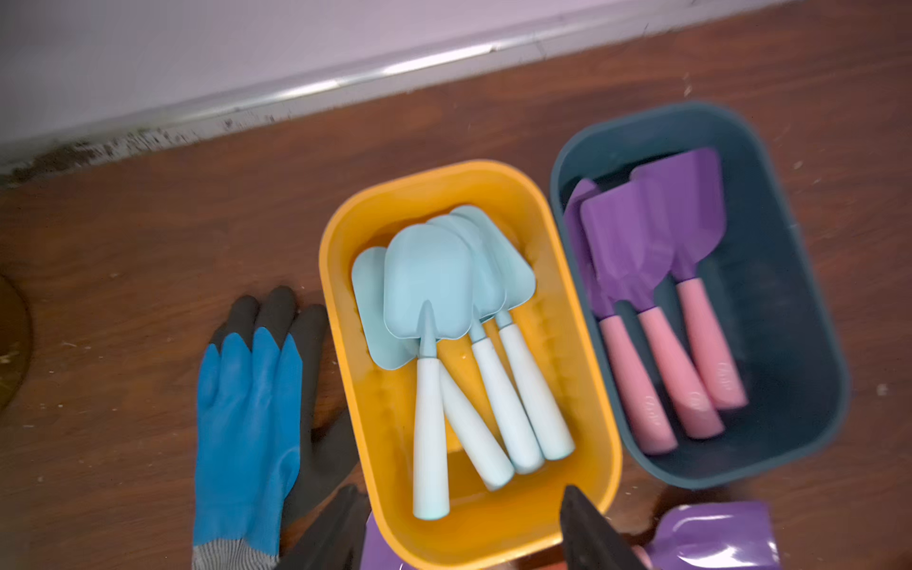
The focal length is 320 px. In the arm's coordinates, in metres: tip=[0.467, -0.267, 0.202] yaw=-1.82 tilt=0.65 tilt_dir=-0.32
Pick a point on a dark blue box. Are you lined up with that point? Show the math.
Dark blue box: at (790, 346)
Going straight down, the gripper lands at: (446, 418)
Error right in the image ≈ 0.270 m
Error up in the image ≈ 0.049 m
Image right, in the arm's axes = (cos(yaw), sin(yaw)) = (cos(-1.82), sin(-1.82)) = (-0.247, -0.969)
Image up, in the arm's axes = (-sin(yaw), cos(yaw)) = (0.969, -0.247)
Move = error right × image right + error up × image up = 0.270 × (-0.247, -0.969) + 0.049 × (0.969, -0.247) = (-0.019, -0.274) m
Target = tip + move = (0.467, -0.267) + (-0.019, -0.274) = (0.448, -0.541) m
Distance to move = √((-0.019)² + (-0.274)²) = 0.275 m
Lined up (within 0.02 m)? 0.275 ≥ 0.02, so no
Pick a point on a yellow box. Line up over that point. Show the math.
Yellow box: at (333, 296)
Going straight down, the gripper lands at: (446, 418)
Error right in the image ≈ -0.078 m
Error up in the image ≈ 0.080 m
Image right, in the arm's axes = (cos(yaw), sin(yaw)) = (cos(-1.82), sin(-1.82)) = (-0.247, -0.969)
Image up, in the arm's axes = (-sin(yaw), cos(yaw)) = (0.969, -0.247)
Move = error right × image right + error up × image up = -0.078 × (-0.247, -0.969) + 0.080 × (0.969, -0.247) = (0.097, 0.056) m
Target = tip + move = (0.467, -0.267) + (0.097, 0.056) = (0.564, -0.211) m
Distance to move = √(0.097² + 0.056²) = 0.112 m
Already lined up (within 0.02 m)? 0.112 ≥ 0.02, so no
